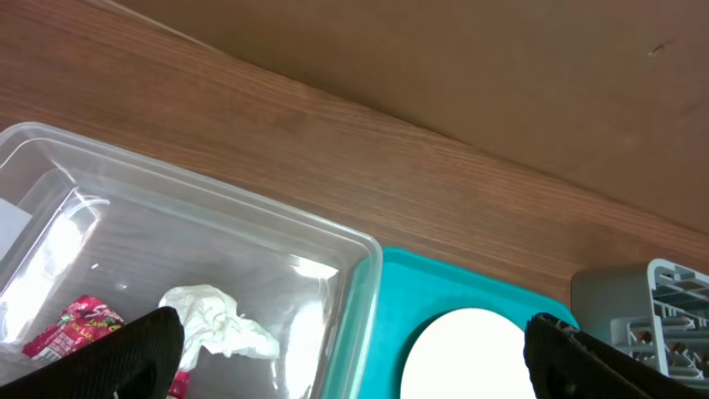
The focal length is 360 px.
**Tell me which of point (345, 87) and point (163, 262) is more distant from the lens.
A. point (345, 87)
B. point (163, 262)**
A

**Which of these is closer to the viewer: point (141, 326) or point (396, 360)?
A. point (396, 360)
B. point (141, 326)**
B

**Please determine how far apart point (141, 326) and point (345, 87) are.
A. 449 millimetres
B. 1362 millimetres
C. 258 millimetres
D. 782 millimetres**
A

**what's the real distance point (431, 288) to point (512, 324)
A. 107 millimetres
B. 50 millimetres**
A

**From the viewpoint of this shot, is point (417, 106) under 300 millimetres away?
A. Yes
B. No**
B

**So how far away from us is point (431, 288) in this picture?
A. 919 millimetres
B. 432 millimetres
C. 630 millimetres**
B

